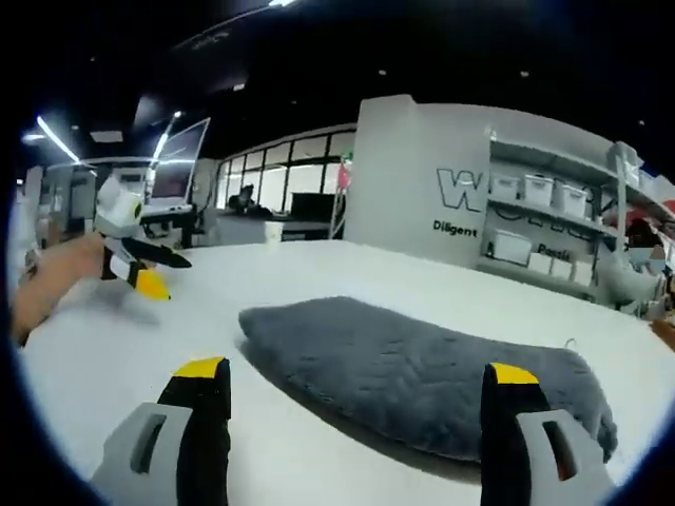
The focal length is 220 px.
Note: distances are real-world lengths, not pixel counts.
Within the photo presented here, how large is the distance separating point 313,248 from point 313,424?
2.496 ft

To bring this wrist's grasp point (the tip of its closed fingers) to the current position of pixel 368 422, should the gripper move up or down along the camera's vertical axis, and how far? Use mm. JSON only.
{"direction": "down", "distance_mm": 48}

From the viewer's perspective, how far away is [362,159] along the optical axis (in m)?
2.723

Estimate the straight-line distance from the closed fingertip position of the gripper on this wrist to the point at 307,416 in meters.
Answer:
0.070

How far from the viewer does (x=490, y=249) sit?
6.143 ft

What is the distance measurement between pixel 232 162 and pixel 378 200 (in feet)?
15.859

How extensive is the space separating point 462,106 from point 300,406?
3100 millimetres

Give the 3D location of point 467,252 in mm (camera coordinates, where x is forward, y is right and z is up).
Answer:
(2258, 1333, 126)

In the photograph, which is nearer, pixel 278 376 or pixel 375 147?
pixel 278 376

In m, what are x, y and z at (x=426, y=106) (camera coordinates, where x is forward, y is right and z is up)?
(2.203, 0.989, 1.997)

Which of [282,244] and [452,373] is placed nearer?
[452,373]

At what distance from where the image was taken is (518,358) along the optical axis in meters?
0.163

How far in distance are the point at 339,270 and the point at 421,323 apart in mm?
346

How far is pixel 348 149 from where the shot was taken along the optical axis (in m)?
3.478

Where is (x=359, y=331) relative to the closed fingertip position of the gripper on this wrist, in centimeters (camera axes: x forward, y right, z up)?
(8.6, -0.1, -1.2)

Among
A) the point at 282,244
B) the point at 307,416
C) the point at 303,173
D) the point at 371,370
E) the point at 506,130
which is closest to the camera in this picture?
the point at 307,416

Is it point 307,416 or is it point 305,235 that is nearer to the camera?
point 307,416

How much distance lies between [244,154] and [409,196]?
4751mm

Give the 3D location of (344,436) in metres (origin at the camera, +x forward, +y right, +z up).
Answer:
(0.118, -0.003, -0.118)

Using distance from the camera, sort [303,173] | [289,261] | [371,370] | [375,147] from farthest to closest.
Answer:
[303,173]
[375,147]
[289,261]
[371,370]

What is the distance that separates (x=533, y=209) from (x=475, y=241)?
2.947 feet

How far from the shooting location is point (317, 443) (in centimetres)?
11.0

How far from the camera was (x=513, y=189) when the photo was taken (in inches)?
60.75

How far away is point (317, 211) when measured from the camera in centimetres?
364.3

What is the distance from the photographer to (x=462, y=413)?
0.108 m

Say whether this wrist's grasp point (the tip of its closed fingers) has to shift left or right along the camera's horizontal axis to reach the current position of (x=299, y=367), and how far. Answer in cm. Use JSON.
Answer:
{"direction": "left", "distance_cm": 4.9}

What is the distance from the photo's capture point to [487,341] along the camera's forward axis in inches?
8.03
